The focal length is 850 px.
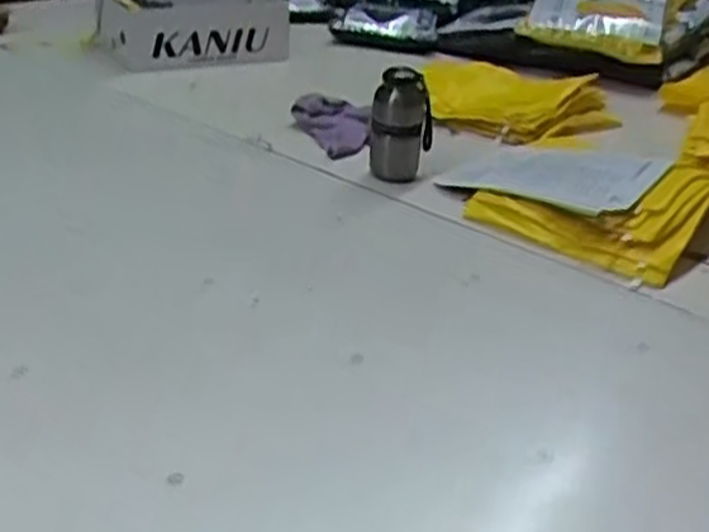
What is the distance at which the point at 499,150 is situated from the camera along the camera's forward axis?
4.823 feet

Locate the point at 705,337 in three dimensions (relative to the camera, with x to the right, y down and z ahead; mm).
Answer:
(410, 84, 981)

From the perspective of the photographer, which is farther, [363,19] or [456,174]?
[363,19]

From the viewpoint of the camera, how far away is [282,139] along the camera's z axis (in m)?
1.489

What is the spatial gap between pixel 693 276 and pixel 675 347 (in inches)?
7.40

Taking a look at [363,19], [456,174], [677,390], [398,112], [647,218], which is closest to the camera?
[677,390]

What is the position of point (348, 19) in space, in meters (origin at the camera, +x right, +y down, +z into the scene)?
(-0.015, -0.685, 2.380)

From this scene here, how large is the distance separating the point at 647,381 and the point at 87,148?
91.8 centimetres

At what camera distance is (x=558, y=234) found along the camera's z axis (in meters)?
1.140

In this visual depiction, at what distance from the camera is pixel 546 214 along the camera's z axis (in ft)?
3.809

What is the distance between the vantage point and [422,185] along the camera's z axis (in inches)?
51.03

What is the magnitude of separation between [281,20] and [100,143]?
49.3 cm

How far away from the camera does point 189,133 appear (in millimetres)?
1322

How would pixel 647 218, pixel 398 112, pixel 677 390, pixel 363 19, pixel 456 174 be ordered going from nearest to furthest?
pixel 677 390 → pixel 647 218 → pixel 398 112 → pixel 456 174 → pixel 363 19

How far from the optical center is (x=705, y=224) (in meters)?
1.142

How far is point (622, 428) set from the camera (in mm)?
1001

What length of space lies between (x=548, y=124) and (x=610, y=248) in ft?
1.761

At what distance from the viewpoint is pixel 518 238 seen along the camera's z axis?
1.152 m

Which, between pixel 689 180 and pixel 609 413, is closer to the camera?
pixel 609 413

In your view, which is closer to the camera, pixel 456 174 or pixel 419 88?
pixel 419 88

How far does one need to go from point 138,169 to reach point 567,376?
2.229 feet

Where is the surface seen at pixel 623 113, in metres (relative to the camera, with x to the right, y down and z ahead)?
(0.541, -0.307, 1.694)

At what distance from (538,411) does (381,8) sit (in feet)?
5.079
